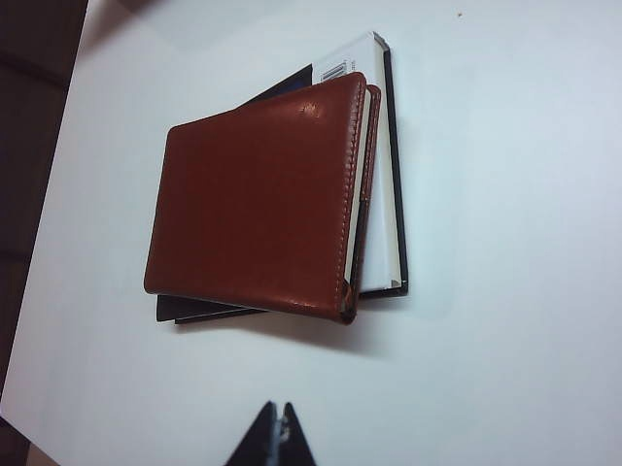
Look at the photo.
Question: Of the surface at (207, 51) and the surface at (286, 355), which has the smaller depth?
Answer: surface at (286, 355)

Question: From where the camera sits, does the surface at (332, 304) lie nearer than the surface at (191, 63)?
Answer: yes

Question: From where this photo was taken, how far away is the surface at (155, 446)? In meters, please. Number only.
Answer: 0.403

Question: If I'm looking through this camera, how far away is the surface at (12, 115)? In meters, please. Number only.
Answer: 2.091

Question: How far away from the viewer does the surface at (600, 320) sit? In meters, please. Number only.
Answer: 0.197

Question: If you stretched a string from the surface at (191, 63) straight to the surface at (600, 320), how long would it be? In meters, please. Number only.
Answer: 0.464

